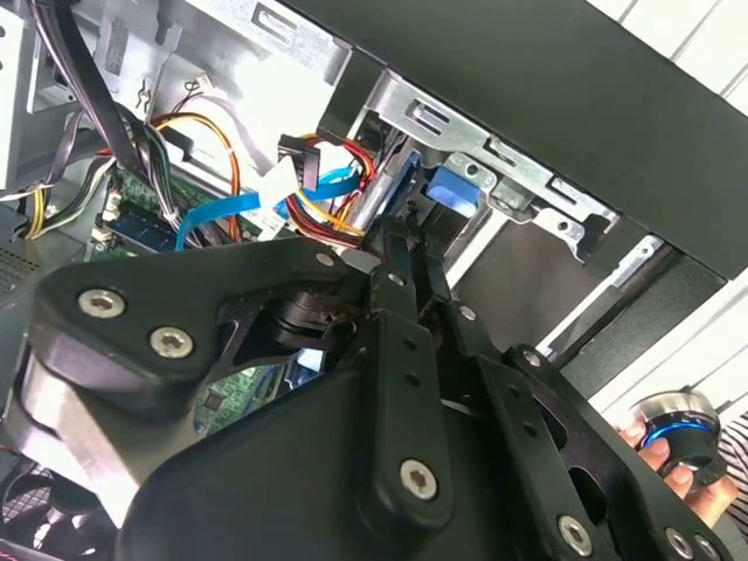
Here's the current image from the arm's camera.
Teleop here, how wide is the blue carrier located at (x=450, y=193) so I can set the jaws, in centimetres? Just the number.
1.1
Give the depth of the blue-lit knob located at (x=673, y=427) relative to the camera. (Unit: centimetres) Just the number.
37.1
How much does the blue carrier located at (x=450, y=193) measure along its longest side, in centimetres? Just the number.
1.7
Give the depth of the blue carrier located at (x=450, y=193) relative to the camera. (Unit: centimetres) Just the number.
14.6
Distance of the blue carrier located at (x=450, y=193) relative to the blue-lit knob located at (x=673, y=427), in centimetres? Just the number.
34.7
